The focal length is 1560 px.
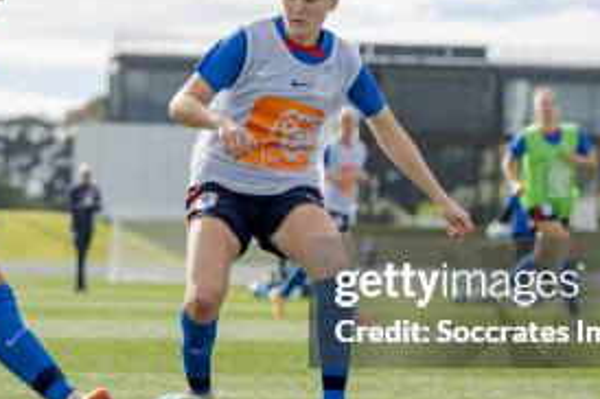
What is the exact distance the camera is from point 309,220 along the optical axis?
21.8ft

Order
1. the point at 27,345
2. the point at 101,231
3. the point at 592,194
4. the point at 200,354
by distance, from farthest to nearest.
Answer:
the point at 101,231, the point at 592,194, the point at 200,354, the point at 27,345

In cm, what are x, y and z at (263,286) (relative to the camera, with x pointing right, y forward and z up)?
(-63, 2724, -150)

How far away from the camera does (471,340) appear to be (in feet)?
40.7

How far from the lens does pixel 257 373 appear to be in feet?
35.5

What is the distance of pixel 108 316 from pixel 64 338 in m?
4.50

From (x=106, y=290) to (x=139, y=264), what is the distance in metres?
15.3

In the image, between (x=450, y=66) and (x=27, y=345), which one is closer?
(x=27, y=345)

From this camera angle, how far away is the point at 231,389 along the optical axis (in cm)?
961

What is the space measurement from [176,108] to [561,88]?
68266 mm

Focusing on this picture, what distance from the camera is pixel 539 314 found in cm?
1567

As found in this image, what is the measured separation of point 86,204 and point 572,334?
14383mm

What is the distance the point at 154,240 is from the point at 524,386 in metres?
36.4

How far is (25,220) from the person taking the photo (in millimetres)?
61865

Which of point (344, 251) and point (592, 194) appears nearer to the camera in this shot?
point (344, 251)

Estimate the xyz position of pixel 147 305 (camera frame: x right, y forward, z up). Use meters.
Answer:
(-2.20, 22.61, -1.54)

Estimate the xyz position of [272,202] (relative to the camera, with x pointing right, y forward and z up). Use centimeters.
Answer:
(-12, 673, -1)

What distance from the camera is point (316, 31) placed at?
6668 mm

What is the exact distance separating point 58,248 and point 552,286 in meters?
42.2

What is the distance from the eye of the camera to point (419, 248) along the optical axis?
17.5 m

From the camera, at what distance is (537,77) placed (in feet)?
239

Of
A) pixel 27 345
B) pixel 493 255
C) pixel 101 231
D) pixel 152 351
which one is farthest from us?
pixel 101 231

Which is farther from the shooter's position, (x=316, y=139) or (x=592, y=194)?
(x=592, y=194)
